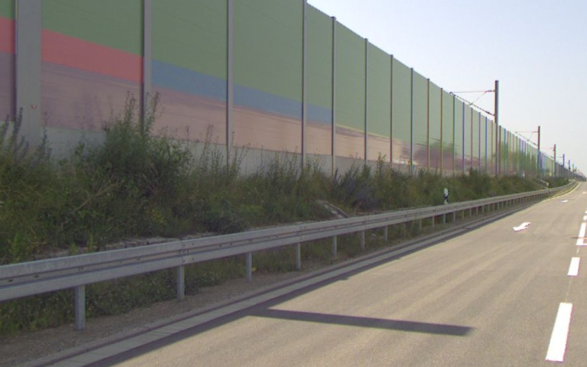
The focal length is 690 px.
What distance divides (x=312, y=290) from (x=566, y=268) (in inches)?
192

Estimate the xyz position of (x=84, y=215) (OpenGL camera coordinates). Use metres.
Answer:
(-3.05, -0.45, -9.91)

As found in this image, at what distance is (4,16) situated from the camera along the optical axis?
10.2 meters

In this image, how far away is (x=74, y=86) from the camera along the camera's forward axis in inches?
460

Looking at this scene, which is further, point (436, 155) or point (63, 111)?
point (436, 155)

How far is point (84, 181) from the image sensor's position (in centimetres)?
1074

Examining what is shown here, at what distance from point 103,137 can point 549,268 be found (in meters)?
7.94

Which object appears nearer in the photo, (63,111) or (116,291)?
(116,291)

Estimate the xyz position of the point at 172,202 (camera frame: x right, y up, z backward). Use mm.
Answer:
(-2264, -342, -12831)

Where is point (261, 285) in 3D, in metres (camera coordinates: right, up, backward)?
(-0.50, -1.47, -10.38)

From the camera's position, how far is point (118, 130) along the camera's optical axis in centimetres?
1168

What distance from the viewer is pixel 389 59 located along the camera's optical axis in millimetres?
29875

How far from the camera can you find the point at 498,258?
1380 centimetres

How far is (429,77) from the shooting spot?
37083mm

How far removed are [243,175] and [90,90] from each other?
578cm

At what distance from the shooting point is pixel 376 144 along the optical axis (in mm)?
28264

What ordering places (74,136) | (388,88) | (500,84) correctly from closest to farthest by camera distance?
1. (74,136)
2. (388,88)
3. (500,84)

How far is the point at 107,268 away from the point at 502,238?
1375cm

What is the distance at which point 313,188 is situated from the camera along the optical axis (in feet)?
64.6

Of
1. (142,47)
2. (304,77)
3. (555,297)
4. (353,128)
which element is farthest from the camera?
(353,128)

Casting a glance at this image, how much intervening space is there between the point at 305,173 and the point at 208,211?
6.22 meters

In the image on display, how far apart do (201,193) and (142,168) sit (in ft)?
8.48

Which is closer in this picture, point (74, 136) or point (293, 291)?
point (293, 291)
